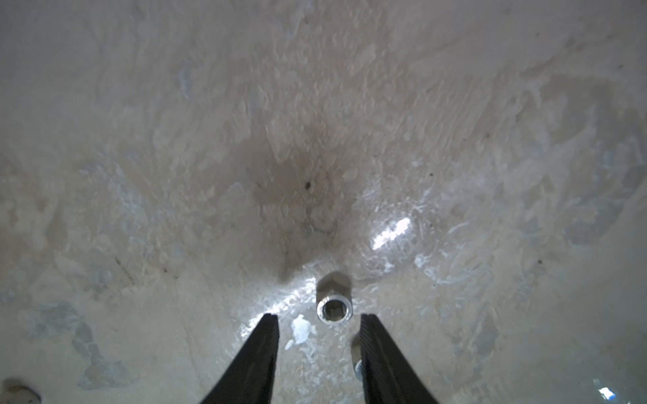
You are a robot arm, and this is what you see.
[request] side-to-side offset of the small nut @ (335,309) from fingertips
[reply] It comes to 0.7 centimeters to the right.
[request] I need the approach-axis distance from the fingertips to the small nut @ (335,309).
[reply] Still 1.5 centimeters.
